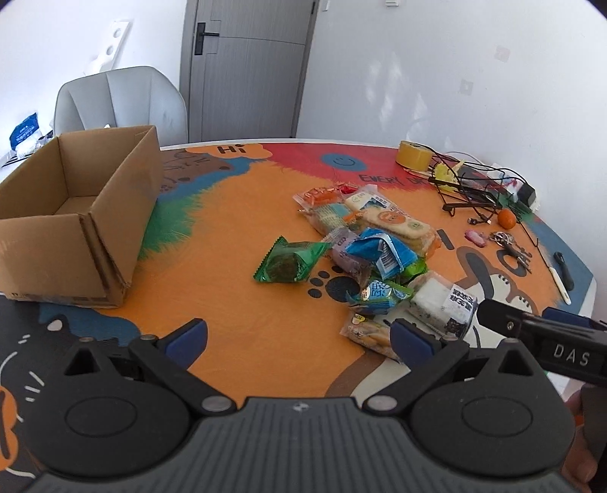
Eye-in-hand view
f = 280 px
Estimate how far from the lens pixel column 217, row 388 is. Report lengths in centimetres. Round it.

17 cm

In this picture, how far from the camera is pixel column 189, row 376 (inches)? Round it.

3 in

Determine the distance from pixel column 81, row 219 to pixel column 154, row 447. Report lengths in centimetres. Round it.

16 cm

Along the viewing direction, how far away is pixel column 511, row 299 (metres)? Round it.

0.29 m

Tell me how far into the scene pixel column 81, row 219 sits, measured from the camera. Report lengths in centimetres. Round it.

14 cm

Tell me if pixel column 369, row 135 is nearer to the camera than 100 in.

Yes

